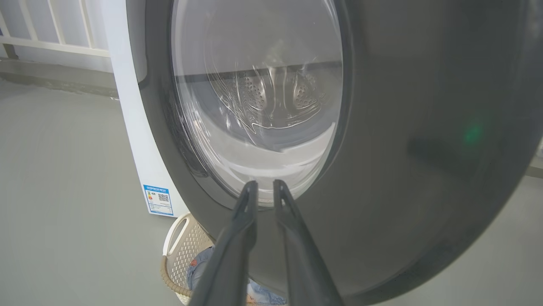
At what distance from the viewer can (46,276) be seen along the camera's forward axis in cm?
42.0

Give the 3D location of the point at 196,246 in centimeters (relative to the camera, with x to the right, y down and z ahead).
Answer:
(-18.8, 24.5, 51.7)

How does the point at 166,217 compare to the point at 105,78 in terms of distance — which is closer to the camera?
the point at 166,217

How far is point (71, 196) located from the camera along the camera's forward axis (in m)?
0.599

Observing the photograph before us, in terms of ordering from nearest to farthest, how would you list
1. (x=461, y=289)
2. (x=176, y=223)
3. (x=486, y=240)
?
(x=176, y=223) → (x=461, y=289) → (x=486, y=240)

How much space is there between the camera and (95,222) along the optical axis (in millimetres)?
549

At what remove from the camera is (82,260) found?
46.5 cm

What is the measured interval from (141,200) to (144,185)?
0.150m

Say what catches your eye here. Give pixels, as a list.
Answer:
- door (403, 127)

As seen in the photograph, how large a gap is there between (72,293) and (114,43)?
0.510 m

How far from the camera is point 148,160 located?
1.581 ft

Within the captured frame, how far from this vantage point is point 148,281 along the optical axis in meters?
0.459

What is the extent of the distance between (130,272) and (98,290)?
0.066m

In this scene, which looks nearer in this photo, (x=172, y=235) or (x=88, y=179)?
(x=172, y=235)

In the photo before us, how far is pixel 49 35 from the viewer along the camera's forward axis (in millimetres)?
984

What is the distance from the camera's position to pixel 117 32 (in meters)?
0.333

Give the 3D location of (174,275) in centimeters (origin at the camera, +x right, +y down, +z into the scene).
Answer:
(-19.5, 25.2, 40.8)

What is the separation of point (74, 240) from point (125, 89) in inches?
16.49
